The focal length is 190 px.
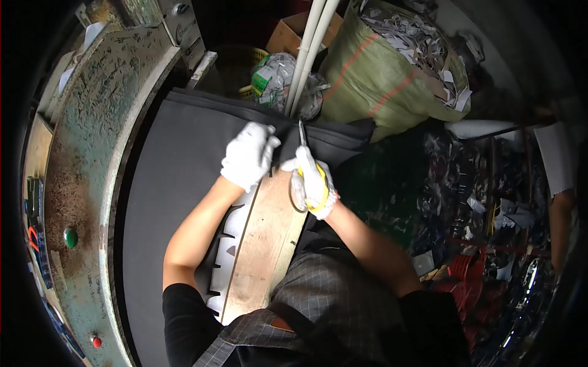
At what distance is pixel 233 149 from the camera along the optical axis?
0.31m

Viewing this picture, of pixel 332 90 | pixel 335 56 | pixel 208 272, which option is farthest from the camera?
pixel 332 90

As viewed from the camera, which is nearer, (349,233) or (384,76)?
(349,233)

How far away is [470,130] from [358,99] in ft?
5.83

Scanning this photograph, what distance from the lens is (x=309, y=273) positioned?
33.0 cm

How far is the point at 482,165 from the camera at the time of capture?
4.996 feet

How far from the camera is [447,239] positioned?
1736mm

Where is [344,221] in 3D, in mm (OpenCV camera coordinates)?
(70, 66, 330)

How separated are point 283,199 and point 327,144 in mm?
161

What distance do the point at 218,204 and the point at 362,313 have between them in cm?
29.7

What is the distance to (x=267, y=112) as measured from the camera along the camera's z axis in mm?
391

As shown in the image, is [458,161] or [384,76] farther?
[458,161]

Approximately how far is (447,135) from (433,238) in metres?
1.17

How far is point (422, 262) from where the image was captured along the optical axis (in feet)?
5.07

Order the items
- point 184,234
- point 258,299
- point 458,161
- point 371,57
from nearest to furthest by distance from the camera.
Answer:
1. point 184,234
2. point 258,299
3. point 371,57
4. point 458,161

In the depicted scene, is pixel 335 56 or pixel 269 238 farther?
pixel 335 56

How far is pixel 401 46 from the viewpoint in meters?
0.60

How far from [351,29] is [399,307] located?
3.174 feet

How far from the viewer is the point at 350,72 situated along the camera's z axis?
2.465 feet

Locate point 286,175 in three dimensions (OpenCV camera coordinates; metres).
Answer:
(-0.045, -0.022, 0.441)

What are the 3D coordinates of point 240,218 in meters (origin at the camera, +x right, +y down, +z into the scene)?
(-0.143, 0.072, 0.391)

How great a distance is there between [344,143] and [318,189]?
146 mm

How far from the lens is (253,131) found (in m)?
0.30
